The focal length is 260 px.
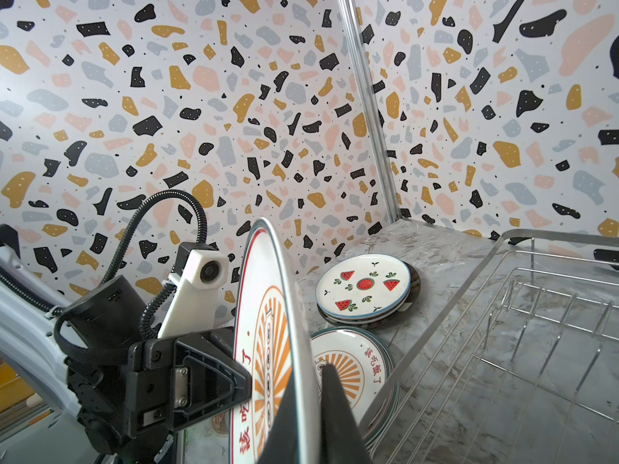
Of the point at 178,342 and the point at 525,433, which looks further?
the point at 525,433

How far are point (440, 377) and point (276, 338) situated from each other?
33.9cm

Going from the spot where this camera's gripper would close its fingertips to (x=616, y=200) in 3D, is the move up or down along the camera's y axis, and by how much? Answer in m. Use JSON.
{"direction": "up", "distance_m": 0.097}

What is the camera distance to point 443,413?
333mm

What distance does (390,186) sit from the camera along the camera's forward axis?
0.87 meters

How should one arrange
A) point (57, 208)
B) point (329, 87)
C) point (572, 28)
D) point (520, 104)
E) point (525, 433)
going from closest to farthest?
1. point (525, 433)
2. point (572, 28)
3. point (520, 104)
4. point (57, 208)
5. point (329, 87)

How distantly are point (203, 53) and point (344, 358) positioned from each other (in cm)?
70.6

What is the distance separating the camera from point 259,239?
0.16 metres

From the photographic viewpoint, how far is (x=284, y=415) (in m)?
0.07

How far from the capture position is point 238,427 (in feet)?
0.62

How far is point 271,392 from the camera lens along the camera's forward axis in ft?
0.48

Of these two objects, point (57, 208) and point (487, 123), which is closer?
point (487, 123)

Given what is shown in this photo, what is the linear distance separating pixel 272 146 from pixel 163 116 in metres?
0.27

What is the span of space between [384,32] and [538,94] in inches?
15.47

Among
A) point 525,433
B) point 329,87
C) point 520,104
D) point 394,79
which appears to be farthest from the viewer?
point 329,87

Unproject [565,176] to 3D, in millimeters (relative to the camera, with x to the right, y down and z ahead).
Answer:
(456, -93, 454)

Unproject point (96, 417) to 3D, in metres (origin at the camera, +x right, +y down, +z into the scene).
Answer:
(-0.252, 0.206, 0.314)

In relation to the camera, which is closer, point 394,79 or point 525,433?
point 525,433

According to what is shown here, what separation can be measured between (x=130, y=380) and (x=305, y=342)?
0.21m

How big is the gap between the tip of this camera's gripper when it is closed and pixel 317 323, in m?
0.48

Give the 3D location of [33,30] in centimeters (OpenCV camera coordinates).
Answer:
(-53.6, -36.8, 51.2)

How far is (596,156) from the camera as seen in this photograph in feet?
1.33

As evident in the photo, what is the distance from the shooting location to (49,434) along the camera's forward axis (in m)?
0.55

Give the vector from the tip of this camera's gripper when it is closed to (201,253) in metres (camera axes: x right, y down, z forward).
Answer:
(-0.099, -0.031, 0.146)

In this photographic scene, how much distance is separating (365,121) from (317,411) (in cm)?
85.1

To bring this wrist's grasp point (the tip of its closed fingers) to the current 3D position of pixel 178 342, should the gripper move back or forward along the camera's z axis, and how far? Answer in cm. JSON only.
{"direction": "forward", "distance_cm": 12.5}

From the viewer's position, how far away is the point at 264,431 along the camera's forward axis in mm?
148
